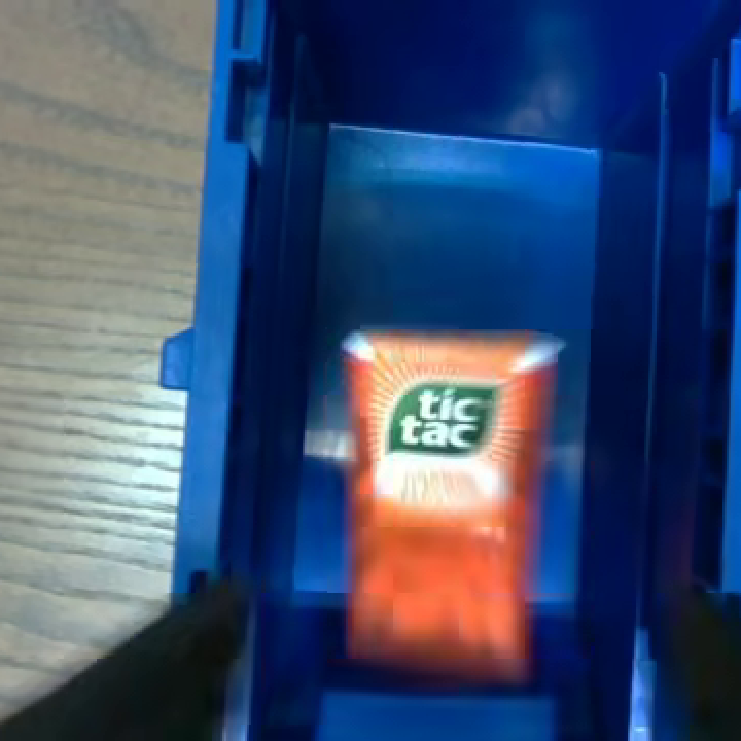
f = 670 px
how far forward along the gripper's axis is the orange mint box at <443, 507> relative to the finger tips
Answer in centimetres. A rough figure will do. Around 5 cm
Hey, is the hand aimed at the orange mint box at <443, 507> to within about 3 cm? Yes
